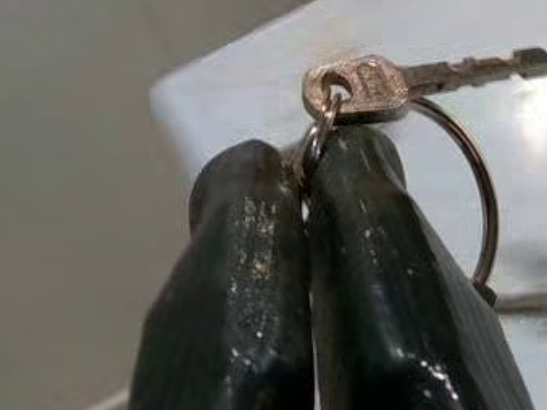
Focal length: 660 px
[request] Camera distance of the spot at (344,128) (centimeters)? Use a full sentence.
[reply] The z-distance from the camera to the spot at (344,128) is 10 cm.
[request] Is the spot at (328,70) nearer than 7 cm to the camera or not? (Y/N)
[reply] N
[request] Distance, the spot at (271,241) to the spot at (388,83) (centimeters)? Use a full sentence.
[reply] From the spot at (271,241) to the spot at (388,83) it is 4 cm.
